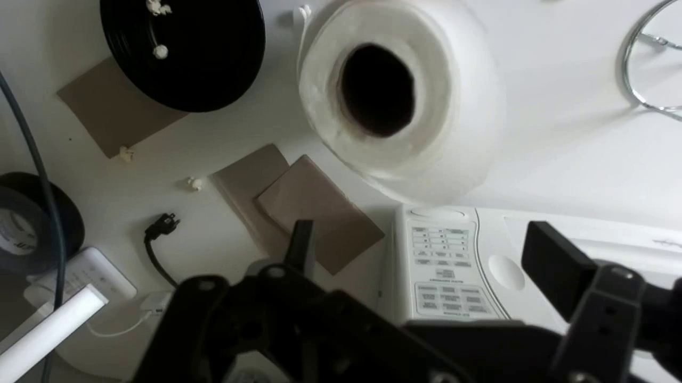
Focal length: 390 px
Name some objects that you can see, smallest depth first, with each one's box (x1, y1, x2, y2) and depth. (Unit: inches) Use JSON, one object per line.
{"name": "white microwave", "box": [378, 205, 682, 383], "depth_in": 15.1}
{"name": "white plastic bar", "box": [0, 285, 108, 383], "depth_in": 18.0}
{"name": "black plate", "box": [100, 0, 265, 112], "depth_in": 18.7}
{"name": "brown paper napkin", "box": [57, 57, 188, 158], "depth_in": 20.6}
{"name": "brown paper napkin", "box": [213, 144, 290, 261], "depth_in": 21.4}
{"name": "brown paper napkin", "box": [257, 155, 384, 275], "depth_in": 21.9}
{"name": "black power plug", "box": [144, 213, 180, 287], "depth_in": 22.4}
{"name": "black tape roll", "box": [0, 172, 85, 275], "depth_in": 23.4}
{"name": "white power strip", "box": [24, 247, 137, 307], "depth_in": 24.5}
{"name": "white power adapter", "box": [140, 292, 173, 317], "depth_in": 24.7}

